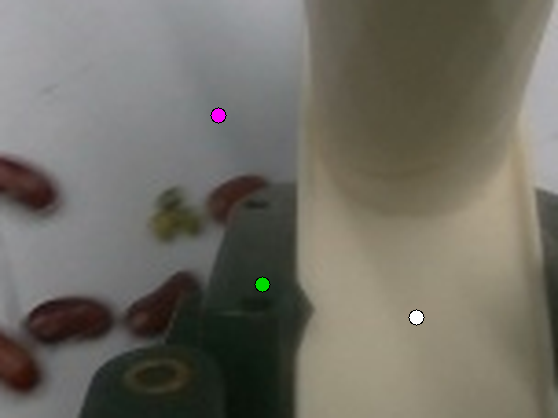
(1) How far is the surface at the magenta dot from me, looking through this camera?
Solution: About 0.167 m from the camera.
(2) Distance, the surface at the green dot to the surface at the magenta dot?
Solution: My estimate is 0.086 m.
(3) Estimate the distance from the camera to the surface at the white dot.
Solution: 0.086 m or so.
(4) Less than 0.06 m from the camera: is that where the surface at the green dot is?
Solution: Nope
